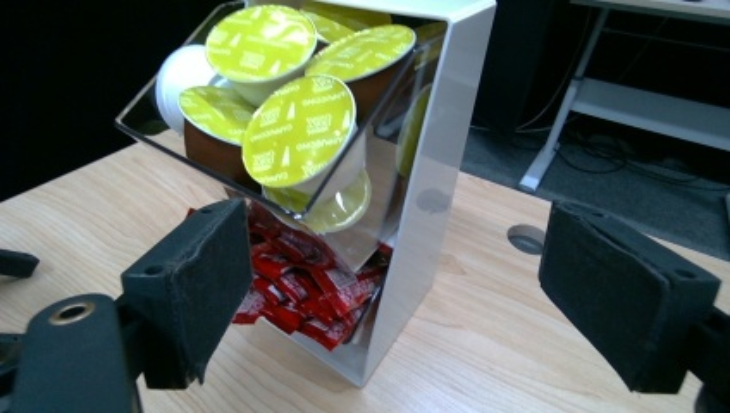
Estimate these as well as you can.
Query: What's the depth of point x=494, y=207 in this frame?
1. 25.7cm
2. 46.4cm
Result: 2.
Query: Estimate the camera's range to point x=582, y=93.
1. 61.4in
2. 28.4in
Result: 1.
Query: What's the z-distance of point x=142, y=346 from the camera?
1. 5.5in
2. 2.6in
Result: 2.
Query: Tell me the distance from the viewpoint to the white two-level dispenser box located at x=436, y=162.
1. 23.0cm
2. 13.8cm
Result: 1.
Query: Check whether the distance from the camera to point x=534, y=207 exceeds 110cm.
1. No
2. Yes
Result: 1.
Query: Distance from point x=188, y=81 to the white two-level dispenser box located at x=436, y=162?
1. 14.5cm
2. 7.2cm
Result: 1.
